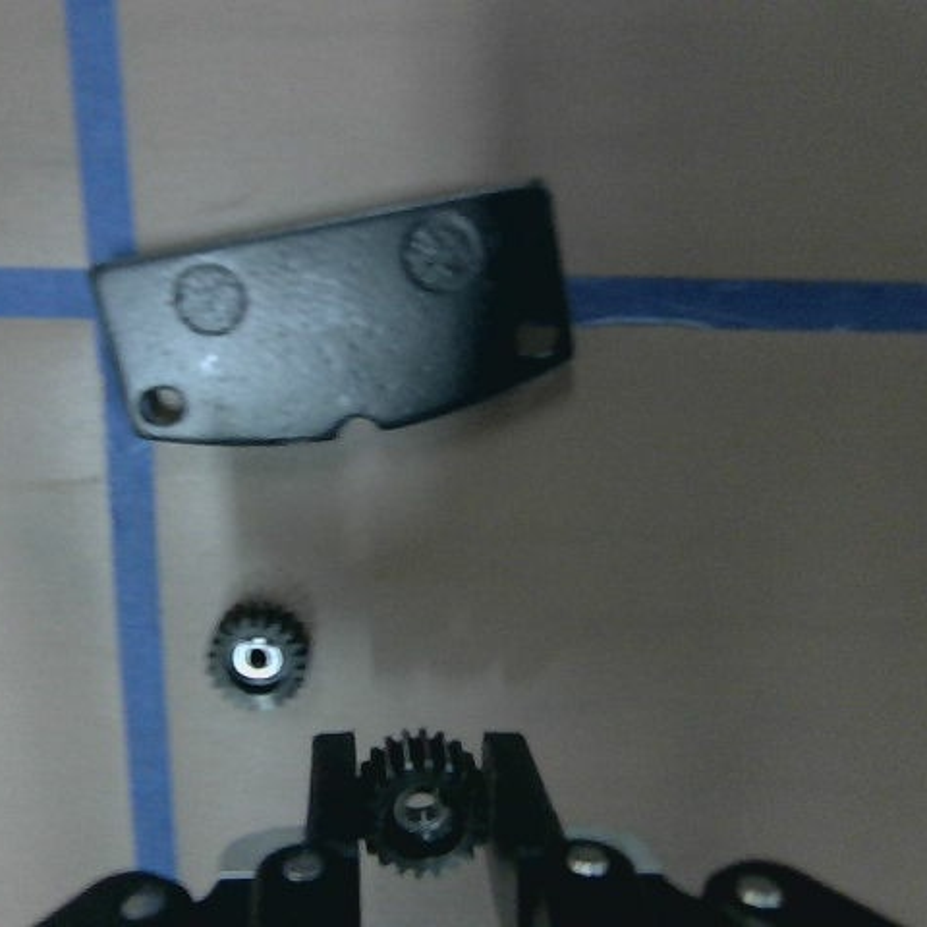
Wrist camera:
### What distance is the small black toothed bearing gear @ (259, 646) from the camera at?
Roughly 190 mm from the viewpoint.

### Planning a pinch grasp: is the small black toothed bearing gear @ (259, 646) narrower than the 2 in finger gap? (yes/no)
yes

